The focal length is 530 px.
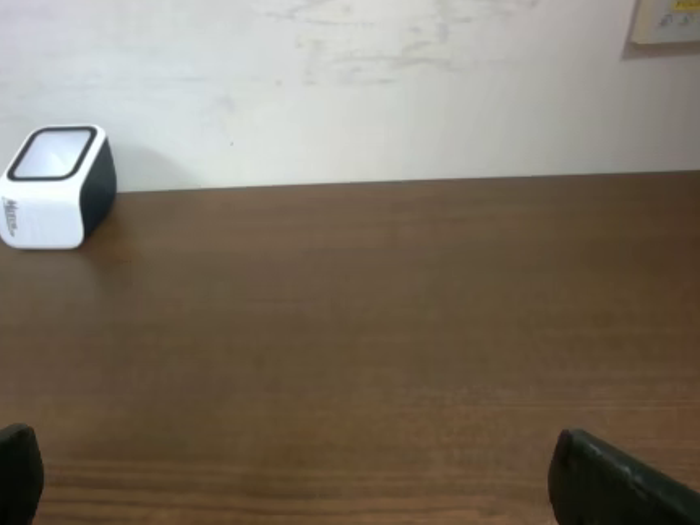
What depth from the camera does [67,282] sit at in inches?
17.30

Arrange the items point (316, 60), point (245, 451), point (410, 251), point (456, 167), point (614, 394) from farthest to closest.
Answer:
point (456, 167), point (316, 60), point (410, 251), point (614, 394), point (245, 451)

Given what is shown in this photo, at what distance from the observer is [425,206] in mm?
568

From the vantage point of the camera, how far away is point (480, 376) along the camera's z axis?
0.35 metres

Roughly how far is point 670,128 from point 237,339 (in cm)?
53.8

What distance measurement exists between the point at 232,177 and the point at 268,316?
26.4 cm

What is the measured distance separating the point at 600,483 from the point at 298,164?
55.4cm

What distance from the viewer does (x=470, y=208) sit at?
0.56 meters

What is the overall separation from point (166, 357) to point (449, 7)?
429mm

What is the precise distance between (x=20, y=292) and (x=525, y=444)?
15.99 inches

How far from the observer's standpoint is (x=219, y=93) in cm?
55.7

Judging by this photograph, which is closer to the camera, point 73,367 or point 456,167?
point 73,367

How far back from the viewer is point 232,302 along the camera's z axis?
16.34 inches

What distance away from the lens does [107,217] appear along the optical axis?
54.8cm

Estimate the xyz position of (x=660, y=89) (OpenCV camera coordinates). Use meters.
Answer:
(0.328, -0.184, 0.594)

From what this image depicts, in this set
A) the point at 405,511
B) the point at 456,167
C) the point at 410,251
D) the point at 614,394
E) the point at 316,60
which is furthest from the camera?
the point at 456,167

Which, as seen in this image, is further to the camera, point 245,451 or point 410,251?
point 410,251

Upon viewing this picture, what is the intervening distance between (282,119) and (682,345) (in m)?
0.42

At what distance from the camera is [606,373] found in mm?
353

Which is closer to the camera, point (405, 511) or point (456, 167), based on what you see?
point (405, 511)

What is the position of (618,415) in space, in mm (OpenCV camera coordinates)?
(154, 89, 322)

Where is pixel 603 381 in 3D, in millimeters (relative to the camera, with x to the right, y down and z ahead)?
(157, 75, 347)

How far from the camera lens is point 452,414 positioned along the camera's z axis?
32.0cm
